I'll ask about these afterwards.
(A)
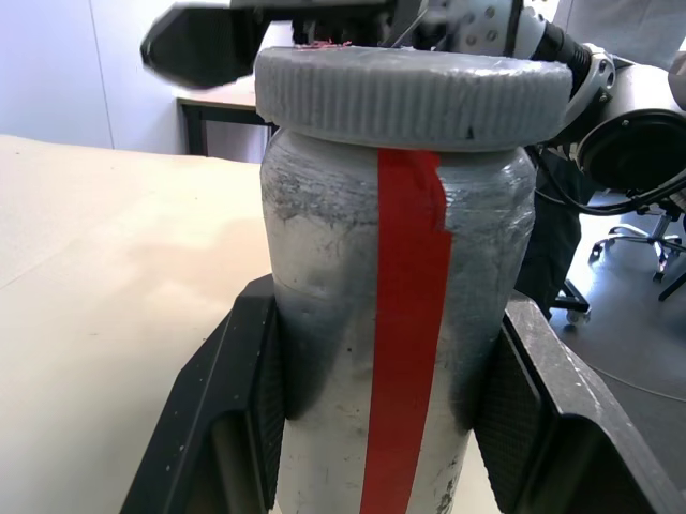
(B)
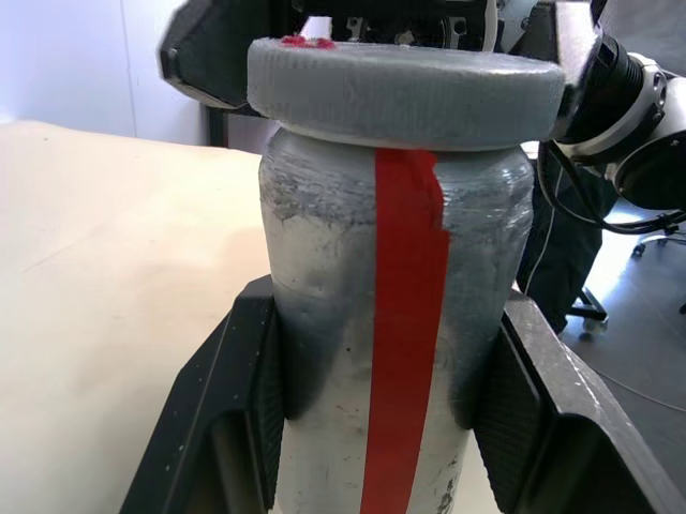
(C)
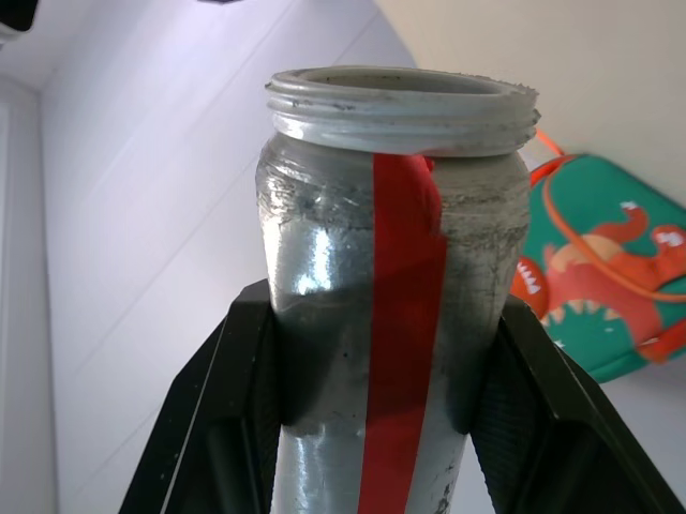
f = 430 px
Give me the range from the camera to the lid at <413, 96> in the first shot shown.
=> roughly 5.4 centimeters
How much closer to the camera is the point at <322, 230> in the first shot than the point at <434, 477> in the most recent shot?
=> 2.4 centimeters
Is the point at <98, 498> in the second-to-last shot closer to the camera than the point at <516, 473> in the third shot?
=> no
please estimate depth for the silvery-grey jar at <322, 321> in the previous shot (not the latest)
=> roughly 6.6 centimeters
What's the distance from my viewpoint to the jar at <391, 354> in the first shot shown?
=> roughly 6.5 centimeters
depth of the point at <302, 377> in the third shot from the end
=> roughly 7.4 centimeters
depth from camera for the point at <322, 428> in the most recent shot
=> roughly 7.7 centimeters
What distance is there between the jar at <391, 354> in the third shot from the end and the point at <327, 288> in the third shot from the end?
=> roughly 1.4 centimeters
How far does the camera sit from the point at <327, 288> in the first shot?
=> roughly 6.4 centimeters
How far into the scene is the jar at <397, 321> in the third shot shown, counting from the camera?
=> roughly 6.4 centimeters
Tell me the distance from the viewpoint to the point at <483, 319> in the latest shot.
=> roughly 6.8 centimeters
